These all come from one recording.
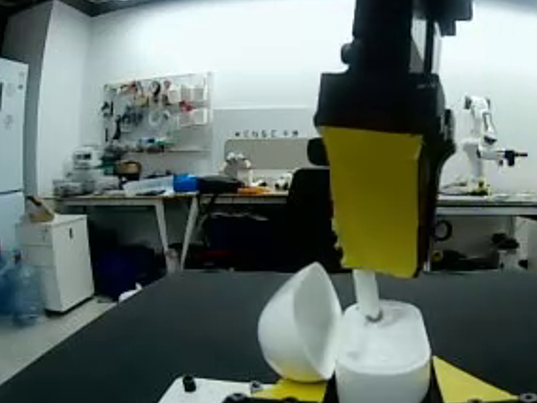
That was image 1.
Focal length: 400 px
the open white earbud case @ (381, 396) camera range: 0.1m
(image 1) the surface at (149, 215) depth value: 3.3m
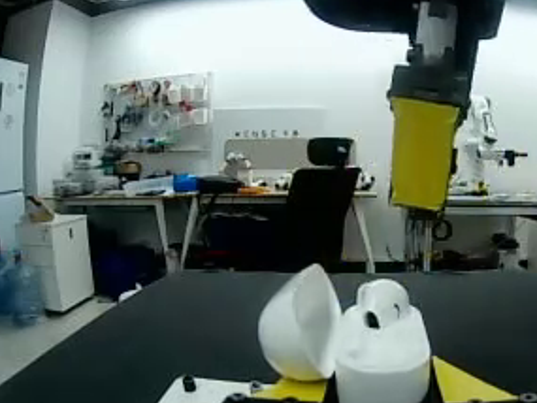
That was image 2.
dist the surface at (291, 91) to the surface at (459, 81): 3.1m
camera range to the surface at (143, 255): 2.9m
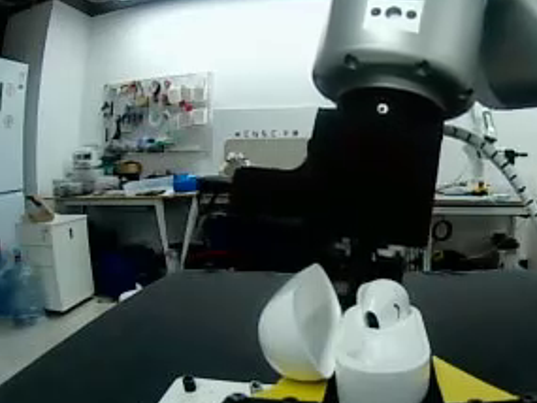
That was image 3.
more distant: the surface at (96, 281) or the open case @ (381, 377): the surface at (96, 281)
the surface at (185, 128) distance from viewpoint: 3.3m
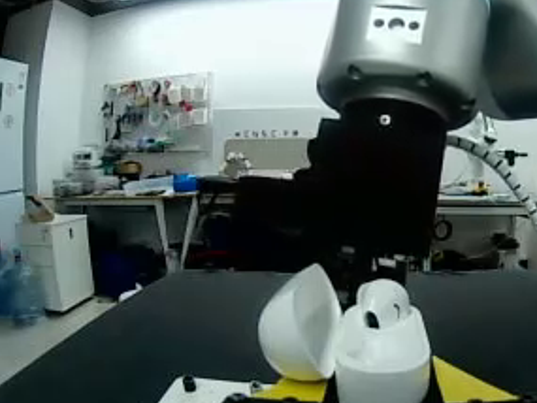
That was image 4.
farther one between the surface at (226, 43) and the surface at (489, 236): the surface at (226, 43)
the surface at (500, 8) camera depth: 0.2m
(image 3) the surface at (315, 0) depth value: 3.1m
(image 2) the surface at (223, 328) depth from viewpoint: 0.5m
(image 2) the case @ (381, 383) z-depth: 0.1m
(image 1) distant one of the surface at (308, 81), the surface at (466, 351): the surface at (308, 81)
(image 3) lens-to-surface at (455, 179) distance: 2.7m
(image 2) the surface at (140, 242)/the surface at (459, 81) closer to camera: the surface at (459, 81)
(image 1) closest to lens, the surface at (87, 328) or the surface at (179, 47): the surface at (87, 328)
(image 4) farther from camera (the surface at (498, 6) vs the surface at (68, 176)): the surface at (68, 176)
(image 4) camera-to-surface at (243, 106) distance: 3.2m
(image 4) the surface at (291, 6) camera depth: 3.1m
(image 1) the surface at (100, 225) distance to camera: 3.4m
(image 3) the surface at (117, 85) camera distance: 3.5m
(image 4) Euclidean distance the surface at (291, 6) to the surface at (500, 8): 3.3m
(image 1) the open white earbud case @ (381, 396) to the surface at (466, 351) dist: 0.3m
